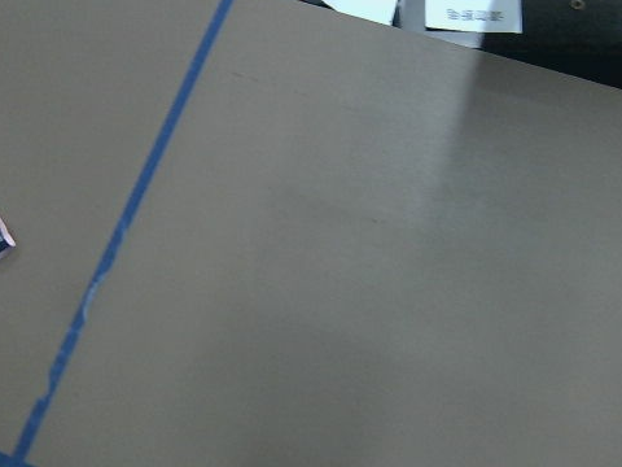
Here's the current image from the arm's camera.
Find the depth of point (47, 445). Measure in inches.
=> I'd estimate 15.8 in.
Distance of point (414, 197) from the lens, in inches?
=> 17.4 in from the camera.
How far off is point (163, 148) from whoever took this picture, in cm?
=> Approximately 46.0 cm.
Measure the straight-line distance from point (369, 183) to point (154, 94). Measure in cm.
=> approx 18.5 cm
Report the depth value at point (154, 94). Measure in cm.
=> 47.4 cm from the camera.
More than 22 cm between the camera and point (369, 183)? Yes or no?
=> yes
